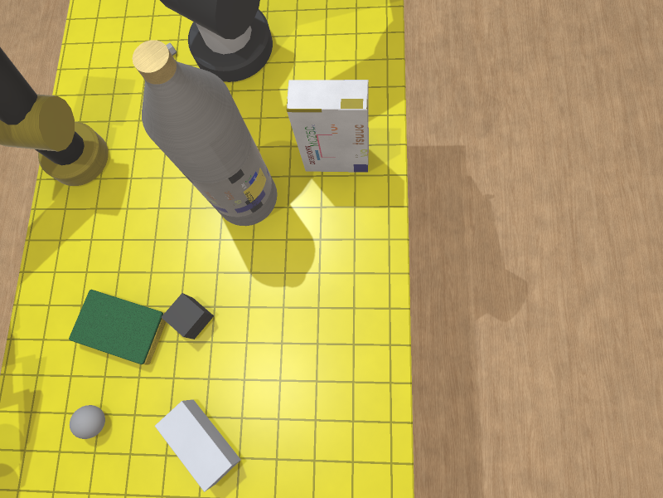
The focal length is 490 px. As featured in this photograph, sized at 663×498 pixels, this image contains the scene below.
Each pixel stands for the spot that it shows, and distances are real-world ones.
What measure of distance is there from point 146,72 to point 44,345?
45.1 centimetres

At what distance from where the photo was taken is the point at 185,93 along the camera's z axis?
0.42m

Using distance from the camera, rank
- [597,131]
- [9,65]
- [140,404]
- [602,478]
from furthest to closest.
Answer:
1. [597,131]
2. [602,478]
3. [140,404]
4. [9,65]

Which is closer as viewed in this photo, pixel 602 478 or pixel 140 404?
pixel 140 404

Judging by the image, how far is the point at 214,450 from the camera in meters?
0.56

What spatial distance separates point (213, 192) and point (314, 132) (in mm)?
138

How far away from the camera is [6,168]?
1768mm

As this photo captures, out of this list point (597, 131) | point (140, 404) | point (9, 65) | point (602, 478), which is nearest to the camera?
point (9, 65)

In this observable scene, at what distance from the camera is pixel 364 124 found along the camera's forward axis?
0.55 m

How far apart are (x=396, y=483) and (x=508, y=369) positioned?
99.4 cm

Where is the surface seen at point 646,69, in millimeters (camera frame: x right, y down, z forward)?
(1085, -617, 1673)

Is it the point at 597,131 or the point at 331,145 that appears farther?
the point at 597,131

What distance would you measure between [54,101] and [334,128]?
0.35 metres

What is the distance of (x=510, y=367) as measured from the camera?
57.50 inches

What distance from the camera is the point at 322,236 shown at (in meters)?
0.66

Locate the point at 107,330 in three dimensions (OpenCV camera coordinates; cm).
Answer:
(-29.0, 10.6, 62.9)

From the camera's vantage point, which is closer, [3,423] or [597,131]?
[3,423]

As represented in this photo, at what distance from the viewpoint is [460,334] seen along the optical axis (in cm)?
149.6

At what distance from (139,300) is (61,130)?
240mm

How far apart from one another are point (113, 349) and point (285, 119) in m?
0.39

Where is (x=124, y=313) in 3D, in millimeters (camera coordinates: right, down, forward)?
(-269, 84, 633)

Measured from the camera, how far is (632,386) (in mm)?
1421

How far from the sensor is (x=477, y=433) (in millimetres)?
1421
